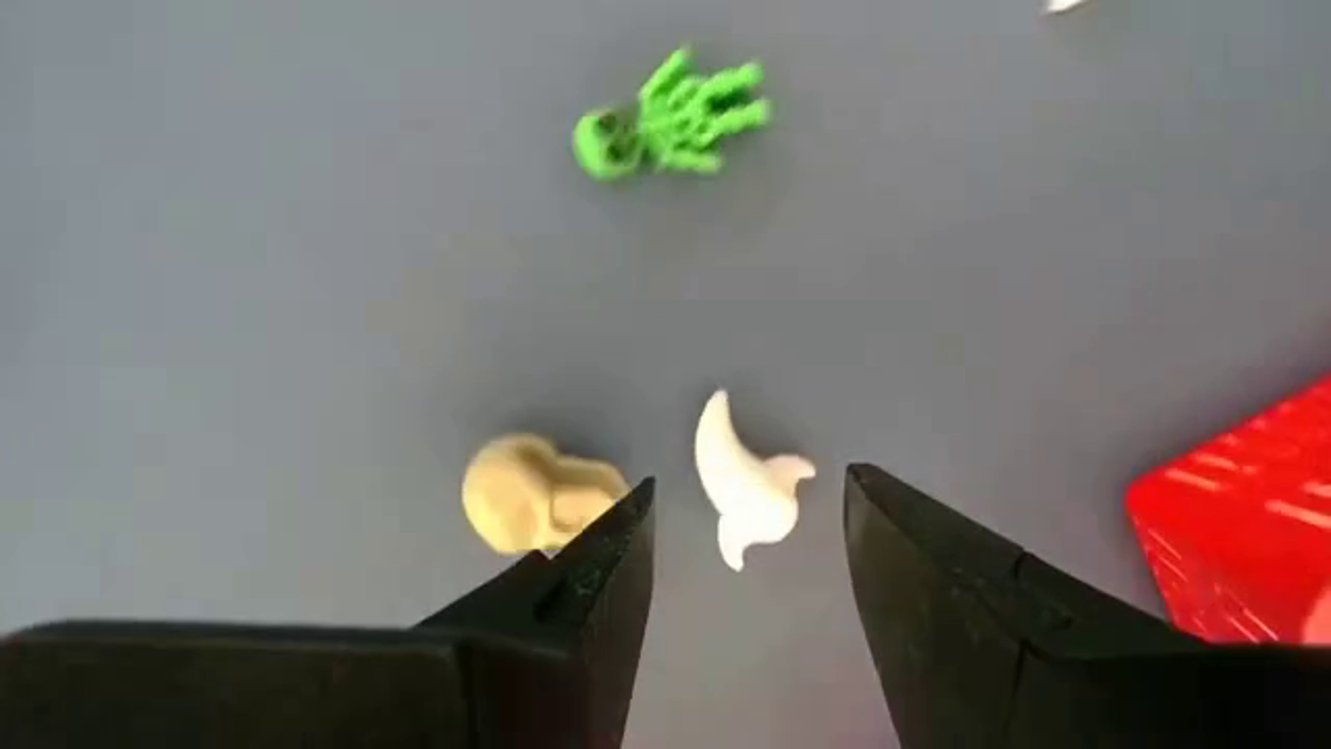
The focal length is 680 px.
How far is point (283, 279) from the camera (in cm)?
12.8
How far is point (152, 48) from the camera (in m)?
0.12
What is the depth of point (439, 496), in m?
0.14
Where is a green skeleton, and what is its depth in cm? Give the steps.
Position in the image: (695, 107)
Opposite edges: (600, 178), (760, 66)
Apparent size = √((760 − 600)² + (178 − 66)²) = 195 px
Physical size ≈ 3.4 cm
Depth = focal length × physical size / apparent size = 680 × 3.4 / 195 = 11.9 cm
